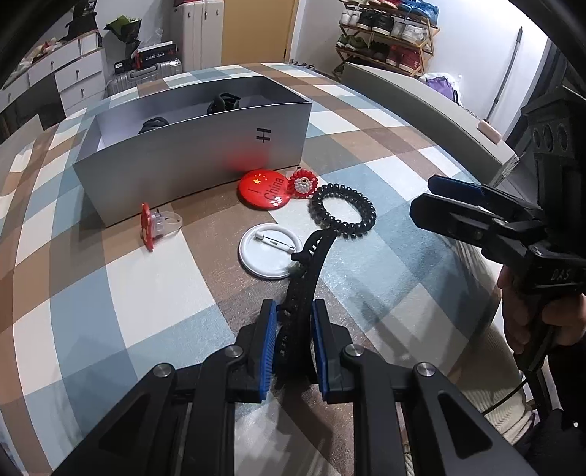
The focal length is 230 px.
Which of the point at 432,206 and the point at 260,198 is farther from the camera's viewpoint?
the point at 260,198

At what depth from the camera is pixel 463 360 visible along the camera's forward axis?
119mm

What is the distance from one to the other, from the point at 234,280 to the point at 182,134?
0.101m

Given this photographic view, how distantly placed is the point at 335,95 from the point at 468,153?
26.5 cm

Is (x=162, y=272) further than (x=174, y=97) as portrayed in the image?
No

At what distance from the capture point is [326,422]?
93 mm

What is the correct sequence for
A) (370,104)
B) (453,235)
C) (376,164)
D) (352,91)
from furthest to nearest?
(352,91), (370,104), (376,164), (453,235)

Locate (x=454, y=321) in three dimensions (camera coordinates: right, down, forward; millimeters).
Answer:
(122, 61, 138)

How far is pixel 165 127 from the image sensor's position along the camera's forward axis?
120mm

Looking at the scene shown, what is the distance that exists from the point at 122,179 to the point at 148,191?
0.94 inches

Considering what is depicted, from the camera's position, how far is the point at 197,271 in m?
0.136

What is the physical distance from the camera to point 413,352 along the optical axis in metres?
0.122

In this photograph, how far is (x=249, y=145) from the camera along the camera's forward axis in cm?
16.9

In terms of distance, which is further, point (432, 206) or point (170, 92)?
point (170, 92)

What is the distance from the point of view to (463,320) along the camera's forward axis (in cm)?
13.9

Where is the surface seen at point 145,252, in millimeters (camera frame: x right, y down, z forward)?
(-101, 8, 138)

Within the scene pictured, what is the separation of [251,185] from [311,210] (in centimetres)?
5.0

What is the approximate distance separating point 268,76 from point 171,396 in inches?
20.65

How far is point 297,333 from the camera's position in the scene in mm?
110

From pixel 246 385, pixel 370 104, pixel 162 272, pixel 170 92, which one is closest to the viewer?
pixel 246 385

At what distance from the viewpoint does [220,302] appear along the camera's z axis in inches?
5.00

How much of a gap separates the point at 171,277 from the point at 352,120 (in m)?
0.311

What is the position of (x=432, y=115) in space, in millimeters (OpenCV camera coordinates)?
(262, -236, 341)
